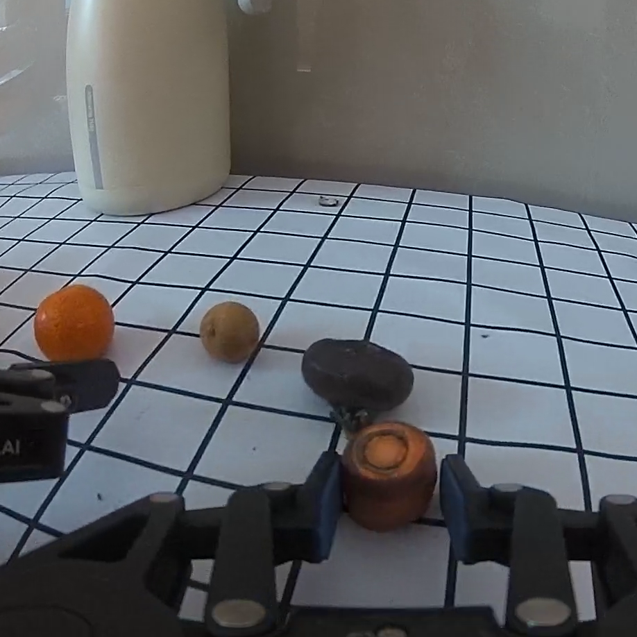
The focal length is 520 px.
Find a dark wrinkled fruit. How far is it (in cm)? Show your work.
Position in the image: (357, 373)
Opposite edges: (301, 368), (412, 381)
Span in the image = √((412 − 301)² + (381 − 368)²) = 112 px
Actual span ≈ 4.3 cm
Distance = focal length × actual span / span in the image = 520 × 4.3 / 112 = 20.0 cm
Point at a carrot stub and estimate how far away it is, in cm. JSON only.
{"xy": [388, 474], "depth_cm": 13.4}
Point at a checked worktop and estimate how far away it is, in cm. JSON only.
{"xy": [544, 300], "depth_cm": 29.2}
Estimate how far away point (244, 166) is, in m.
0.459
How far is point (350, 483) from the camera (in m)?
0.138
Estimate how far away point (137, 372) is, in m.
0.215
